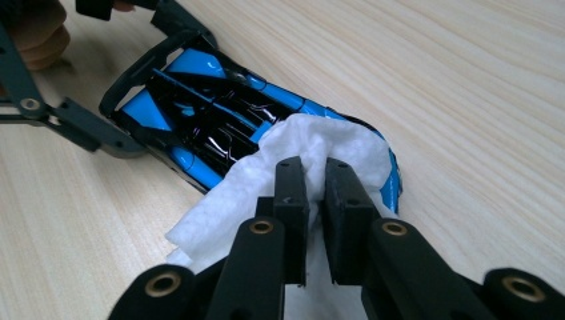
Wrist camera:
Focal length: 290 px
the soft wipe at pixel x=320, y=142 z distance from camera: 95 millimeters.
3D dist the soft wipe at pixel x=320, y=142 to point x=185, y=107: 82 millimeters.
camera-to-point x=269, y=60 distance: 189 millimeters.
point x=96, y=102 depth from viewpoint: 192 millimeters.
